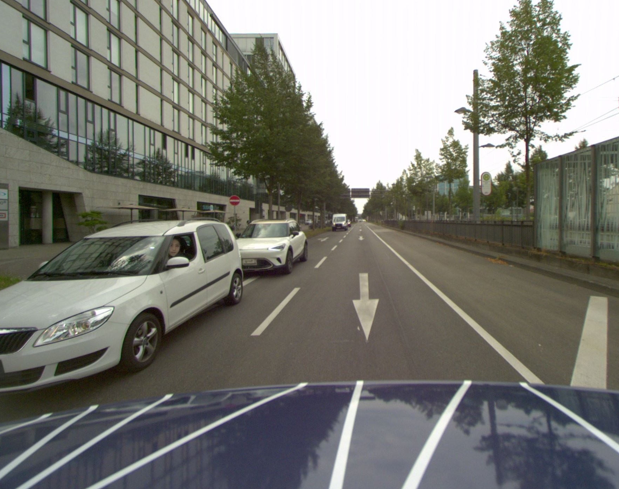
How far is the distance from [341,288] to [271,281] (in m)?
2.27

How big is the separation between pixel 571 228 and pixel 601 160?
190 centimetres

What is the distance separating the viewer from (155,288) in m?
4.15

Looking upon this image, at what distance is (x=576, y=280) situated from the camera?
639 cm

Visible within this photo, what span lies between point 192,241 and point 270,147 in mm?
13519

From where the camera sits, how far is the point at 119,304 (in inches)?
147

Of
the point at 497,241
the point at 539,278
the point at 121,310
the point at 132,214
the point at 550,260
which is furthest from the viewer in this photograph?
the point at 132,214

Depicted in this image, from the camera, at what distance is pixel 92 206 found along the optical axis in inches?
988

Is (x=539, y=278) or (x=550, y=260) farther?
(x=550, y=260)

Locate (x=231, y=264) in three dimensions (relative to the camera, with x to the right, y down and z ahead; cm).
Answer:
(-138, 35, 628)

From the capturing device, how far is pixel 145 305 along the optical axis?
393cm

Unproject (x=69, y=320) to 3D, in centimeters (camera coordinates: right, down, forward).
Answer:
(-214, 68, 338)

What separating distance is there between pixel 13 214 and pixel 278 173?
14368mm

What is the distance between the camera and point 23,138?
67.4 ft

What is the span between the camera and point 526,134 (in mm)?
9545

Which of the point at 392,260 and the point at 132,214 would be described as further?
the point at 132,214

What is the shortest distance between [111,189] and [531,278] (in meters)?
28.5

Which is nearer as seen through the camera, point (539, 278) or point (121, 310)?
point (121, 310)

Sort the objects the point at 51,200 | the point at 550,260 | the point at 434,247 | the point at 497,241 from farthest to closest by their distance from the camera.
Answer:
the point at 51,200, the point at 434,247, the point at 497,241, the point at 550,260

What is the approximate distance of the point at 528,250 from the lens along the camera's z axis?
9.13m

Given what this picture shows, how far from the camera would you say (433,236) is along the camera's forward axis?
21.5 metres

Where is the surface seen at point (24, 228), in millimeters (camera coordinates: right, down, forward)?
(-16984, -1110, 22556)

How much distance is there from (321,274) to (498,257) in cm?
635
